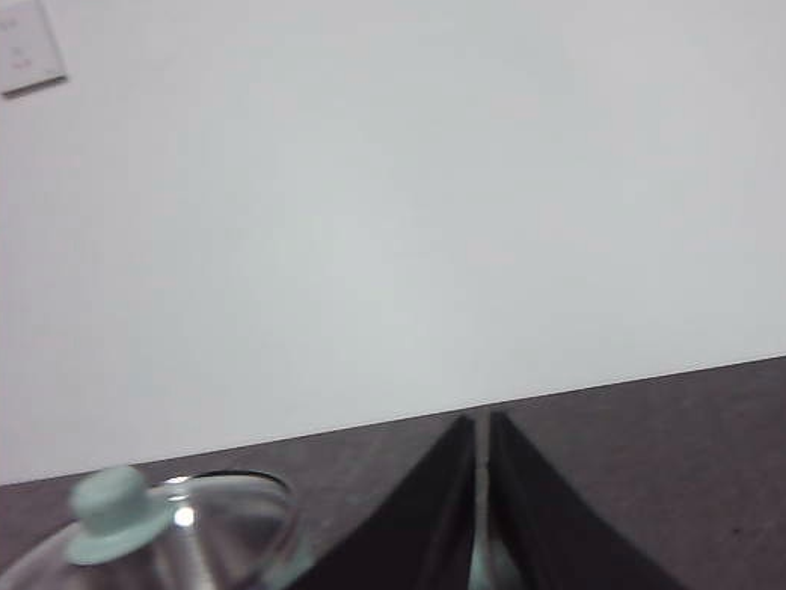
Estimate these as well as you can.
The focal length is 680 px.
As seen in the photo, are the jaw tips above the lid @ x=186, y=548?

yes

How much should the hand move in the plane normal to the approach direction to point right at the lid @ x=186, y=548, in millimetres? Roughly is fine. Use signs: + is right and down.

(-149, 185)

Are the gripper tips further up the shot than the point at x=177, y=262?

no

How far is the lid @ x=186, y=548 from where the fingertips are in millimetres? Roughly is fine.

293

